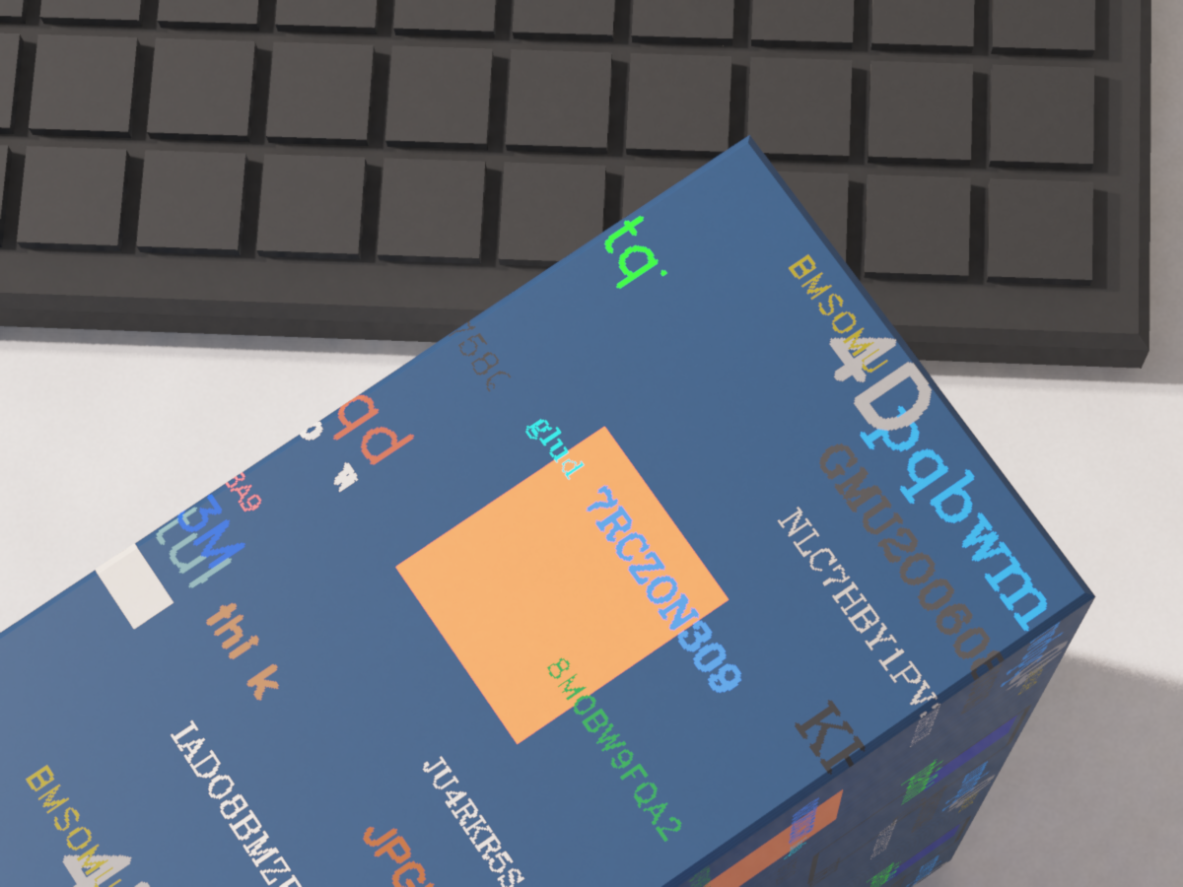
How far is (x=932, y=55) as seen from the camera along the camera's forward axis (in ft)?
1.617

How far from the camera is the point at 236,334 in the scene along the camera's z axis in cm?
49.8

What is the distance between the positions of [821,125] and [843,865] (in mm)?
156

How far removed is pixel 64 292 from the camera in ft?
1.604

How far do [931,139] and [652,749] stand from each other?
22.1 cm

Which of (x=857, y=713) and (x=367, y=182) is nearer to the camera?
(x=857, y=713)

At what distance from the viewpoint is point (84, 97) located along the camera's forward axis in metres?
0.494

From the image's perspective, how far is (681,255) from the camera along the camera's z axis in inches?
11.68

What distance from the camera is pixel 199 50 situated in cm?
49.5

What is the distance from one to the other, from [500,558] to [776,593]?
0.026m

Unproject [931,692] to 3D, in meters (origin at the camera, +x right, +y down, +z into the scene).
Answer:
(0.031, 0.023, 0.285)

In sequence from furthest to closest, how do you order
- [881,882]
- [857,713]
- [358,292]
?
[358,292] → [881,882] → [857,713]

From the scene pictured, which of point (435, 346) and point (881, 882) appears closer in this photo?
point (435, 346)

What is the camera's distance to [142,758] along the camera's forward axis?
0.940 feet

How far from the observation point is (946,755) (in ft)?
1.082

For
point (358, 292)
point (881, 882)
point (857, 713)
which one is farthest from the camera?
point (358, 292)

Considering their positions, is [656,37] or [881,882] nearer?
[881,882]

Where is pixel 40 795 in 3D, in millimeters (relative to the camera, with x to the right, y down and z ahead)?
(-51, 32, 286)

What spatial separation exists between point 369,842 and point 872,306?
0.069 metres

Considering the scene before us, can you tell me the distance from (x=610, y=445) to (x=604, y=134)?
20.3 cm

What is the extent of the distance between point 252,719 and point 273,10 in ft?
0.768

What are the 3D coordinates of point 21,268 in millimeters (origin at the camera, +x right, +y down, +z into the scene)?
(-90, -28, 490)

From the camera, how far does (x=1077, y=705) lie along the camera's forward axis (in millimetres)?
479
